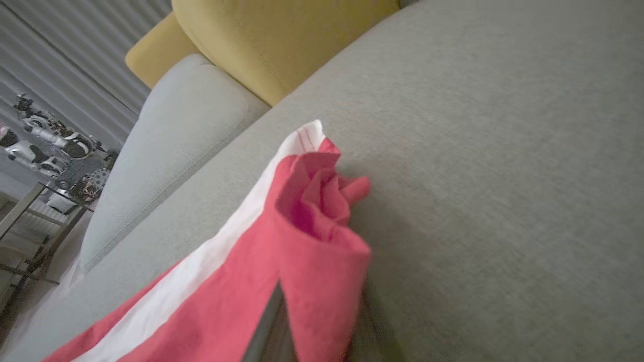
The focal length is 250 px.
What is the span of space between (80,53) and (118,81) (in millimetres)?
400

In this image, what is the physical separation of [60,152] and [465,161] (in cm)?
319.7

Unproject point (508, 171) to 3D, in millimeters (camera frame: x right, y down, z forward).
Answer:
(92, -15, 122)

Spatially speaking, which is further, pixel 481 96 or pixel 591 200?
pixel 481 96

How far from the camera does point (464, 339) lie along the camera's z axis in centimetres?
9.7

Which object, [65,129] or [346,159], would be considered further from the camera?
[65,129]

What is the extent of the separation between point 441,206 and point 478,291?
4.4 cm

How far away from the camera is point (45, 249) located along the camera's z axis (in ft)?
7.475

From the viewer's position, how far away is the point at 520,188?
0.378 ft

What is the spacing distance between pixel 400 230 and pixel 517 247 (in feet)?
0.165

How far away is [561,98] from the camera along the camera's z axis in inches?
5.06

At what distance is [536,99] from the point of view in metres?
0.136

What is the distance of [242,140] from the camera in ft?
1.052

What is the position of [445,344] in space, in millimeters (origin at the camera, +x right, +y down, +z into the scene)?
(49, 57, 99)

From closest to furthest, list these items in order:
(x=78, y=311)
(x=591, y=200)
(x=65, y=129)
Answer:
(x=591, y=200), (x=78, y=311), (x=65, y=129)

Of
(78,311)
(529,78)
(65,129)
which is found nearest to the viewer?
(529,78)

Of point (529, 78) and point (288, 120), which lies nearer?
point (529, 78)

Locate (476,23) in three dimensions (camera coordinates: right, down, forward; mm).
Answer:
(134, -156, 211)

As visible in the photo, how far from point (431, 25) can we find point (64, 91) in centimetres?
383.4

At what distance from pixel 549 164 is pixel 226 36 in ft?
1.637

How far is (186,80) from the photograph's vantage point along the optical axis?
1085 millimetres

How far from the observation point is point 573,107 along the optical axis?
12.2 centimetres

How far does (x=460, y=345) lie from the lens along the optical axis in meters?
0.096
